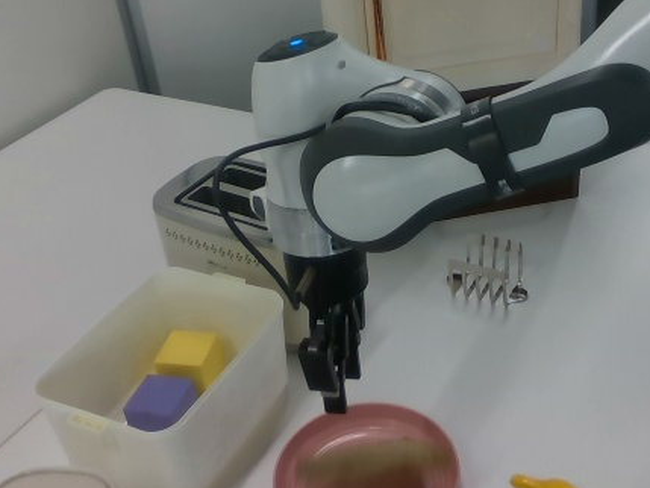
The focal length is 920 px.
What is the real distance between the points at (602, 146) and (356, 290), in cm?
29.8
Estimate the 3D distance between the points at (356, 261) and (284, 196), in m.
0.093
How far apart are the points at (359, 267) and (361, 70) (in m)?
0.186
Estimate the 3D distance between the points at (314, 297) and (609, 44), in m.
0.349
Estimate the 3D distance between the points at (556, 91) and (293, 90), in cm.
22.0
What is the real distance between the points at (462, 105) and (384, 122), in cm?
10.9
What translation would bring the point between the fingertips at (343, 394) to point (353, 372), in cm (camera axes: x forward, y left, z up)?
1.4, -1.0, 2.0
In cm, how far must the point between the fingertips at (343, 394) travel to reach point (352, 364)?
3.1
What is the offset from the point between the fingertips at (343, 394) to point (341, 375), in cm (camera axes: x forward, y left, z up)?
-5.3, 0.0, 2.9
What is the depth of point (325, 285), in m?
0.803
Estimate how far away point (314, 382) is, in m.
0.836
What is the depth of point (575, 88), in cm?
58.4
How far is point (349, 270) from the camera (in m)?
0.805
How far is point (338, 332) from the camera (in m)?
0.841
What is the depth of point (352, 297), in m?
0.817
